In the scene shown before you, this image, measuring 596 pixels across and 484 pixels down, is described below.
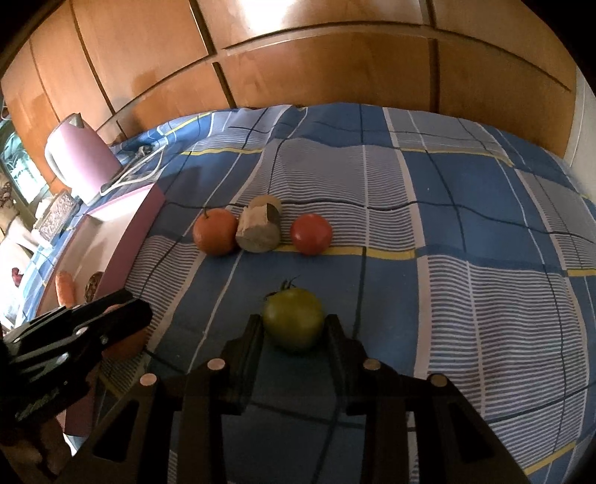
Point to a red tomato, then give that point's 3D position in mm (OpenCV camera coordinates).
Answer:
[311, 233], at (12, -17, 150)

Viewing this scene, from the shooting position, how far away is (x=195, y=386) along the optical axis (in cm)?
6.3

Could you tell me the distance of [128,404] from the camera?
4.9 cm

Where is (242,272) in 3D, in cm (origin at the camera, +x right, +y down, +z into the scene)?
(-3.7, 0.9, 16.5)

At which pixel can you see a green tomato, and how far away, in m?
(293, 318), 0.107 m

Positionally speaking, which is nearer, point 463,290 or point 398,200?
point 463,290

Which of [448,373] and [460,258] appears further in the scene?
[460,258]

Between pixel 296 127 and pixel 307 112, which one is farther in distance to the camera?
pixel 307 112

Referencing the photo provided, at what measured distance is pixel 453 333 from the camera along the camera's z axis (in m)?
0.10

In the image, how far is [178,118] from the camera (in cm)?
40.2

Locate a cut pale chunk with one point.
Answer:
[260,231]

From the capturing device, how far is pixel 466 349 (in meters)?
0.09

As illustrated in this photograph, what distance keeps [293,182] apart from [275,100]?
278 mm

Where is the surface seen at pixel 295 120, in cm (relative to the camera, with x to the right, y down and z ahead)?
(0.3, -21.3, 30.2)

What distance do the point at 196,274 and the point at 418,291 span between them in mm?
163

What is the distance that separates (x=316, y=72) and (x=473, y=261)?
14.94 inches

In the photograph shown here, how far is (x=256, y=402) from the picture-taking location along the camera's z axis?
0.10m

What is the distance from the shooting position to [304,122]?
0.29 m

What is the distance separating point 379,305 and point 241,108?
0.45 metres

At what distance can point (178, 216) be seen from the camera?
0.23 metres
